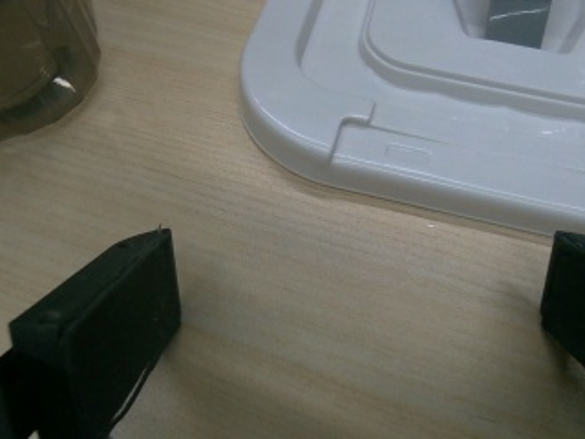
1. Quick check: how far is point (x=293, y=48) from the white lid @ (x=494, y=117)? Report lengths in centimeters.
about 6.6 centimeters
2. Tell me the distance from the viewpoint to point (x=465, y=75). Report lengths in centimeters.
about 11.6 centimeters
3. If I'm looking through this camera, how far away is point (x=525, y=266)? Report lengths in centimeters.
about 10.0 centimeters
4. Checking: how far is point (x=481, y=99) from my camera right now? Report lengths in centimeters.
about 11.6 centimeters
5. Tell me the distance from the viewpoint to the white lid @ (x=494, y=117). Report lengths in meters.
about 0.115 meters
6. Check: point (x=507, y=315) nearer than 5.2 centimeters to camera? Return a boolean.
false
